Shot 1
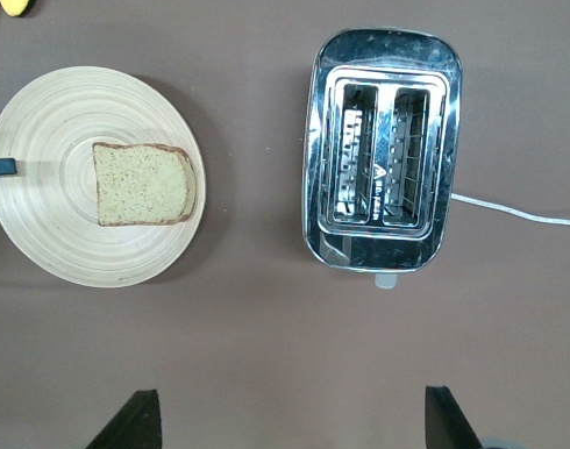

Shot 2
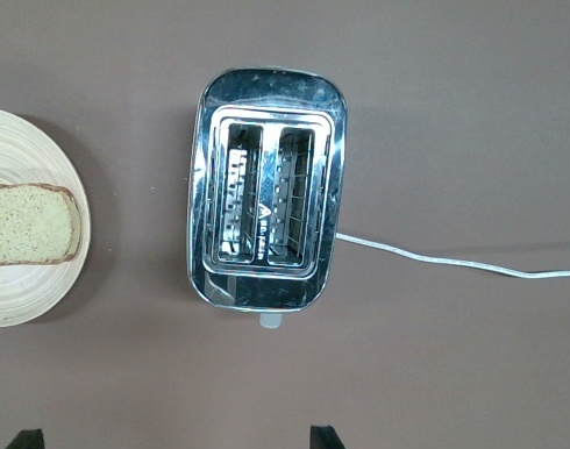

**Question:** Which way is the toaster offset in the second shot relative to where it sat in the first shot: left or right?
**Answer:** left

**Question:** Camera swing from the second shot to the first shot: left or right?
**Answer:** left

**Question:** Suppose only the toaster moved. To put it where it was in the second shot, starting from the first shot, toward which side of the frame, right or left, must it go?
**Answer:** left

